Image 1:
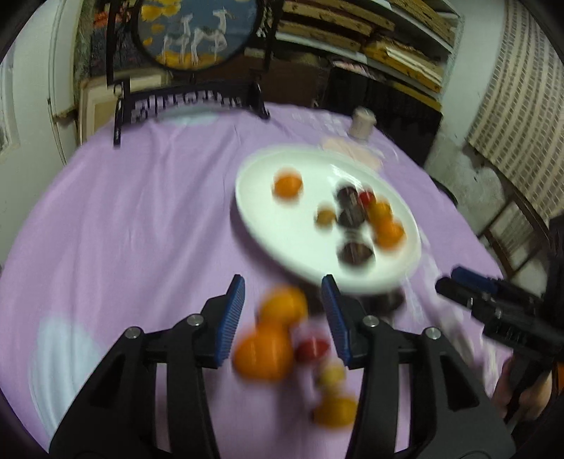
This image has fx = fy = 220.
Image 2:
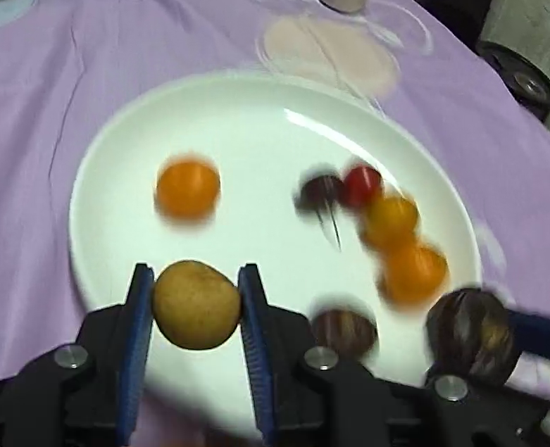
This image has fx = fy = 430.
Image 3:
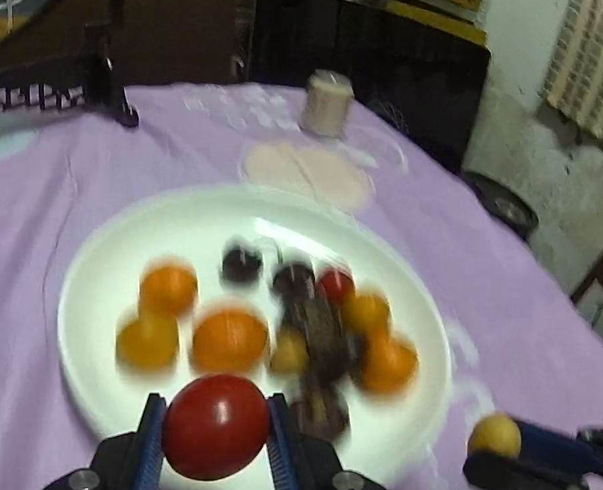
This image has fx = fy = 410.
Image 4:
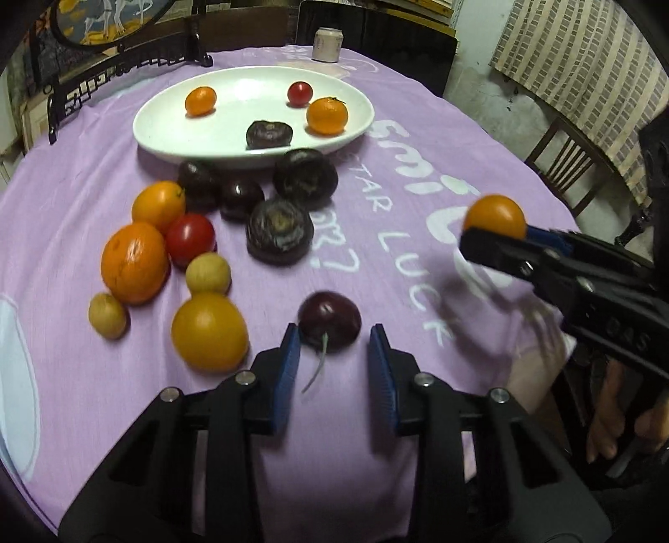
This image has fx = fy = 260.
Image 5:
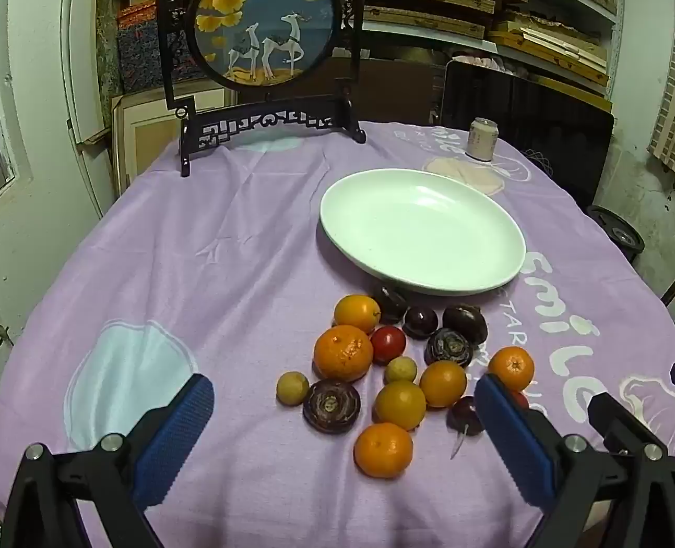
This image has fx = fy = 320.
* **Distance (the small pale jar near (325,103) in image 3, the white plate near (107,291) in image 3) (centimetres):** 41
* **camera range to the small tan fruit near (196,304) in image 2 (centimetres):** 11
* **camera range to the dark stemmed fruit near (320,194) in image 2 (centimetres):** 28
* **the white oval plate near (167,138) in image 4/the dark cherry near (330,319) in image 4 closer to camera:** dark cherry
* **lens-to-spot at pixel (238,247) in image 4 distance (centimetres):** 15
